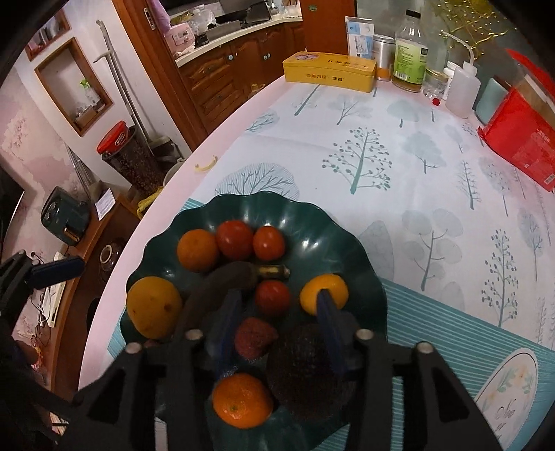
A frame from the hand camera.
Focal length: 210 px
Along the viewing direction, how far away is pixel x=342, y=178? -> about 22.2 centimeters
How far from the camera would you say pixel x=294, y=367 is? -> about 10.4 centimeters
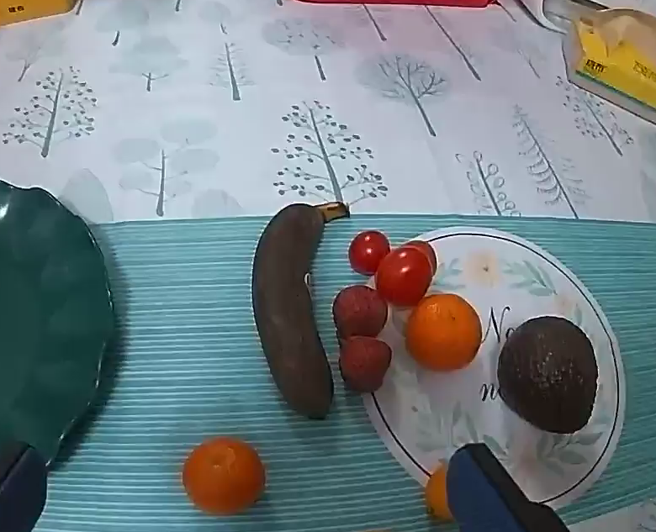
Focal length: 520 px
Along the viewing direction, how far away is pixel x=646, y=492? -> about 27.8 centimeters
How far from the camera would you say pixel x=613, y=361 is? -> about 33.0 centimeters
